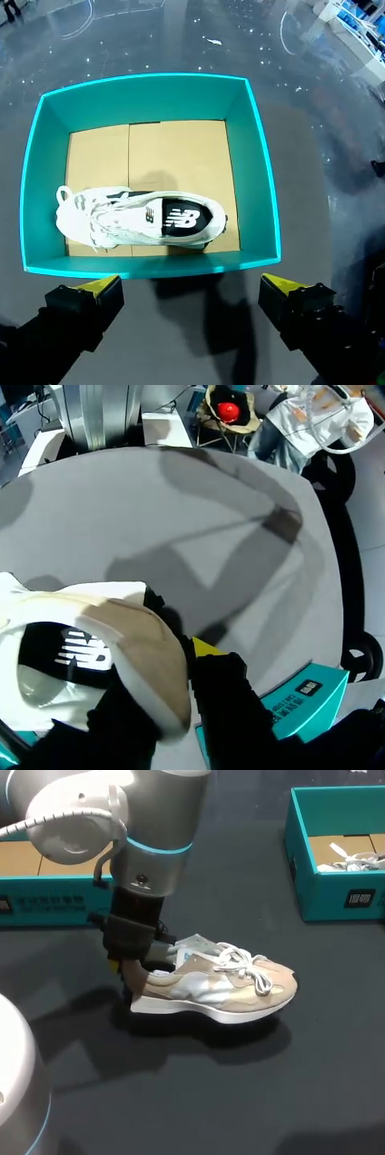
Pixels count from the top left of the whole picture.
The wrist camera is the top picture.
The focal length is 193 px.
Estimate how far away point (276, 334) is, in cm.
36.0
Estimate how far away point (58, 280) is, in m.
0.321
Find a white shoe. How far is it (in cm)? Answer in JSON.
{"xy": [137, 218], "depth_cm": 25.4}
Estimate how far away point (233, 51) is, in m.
0.463
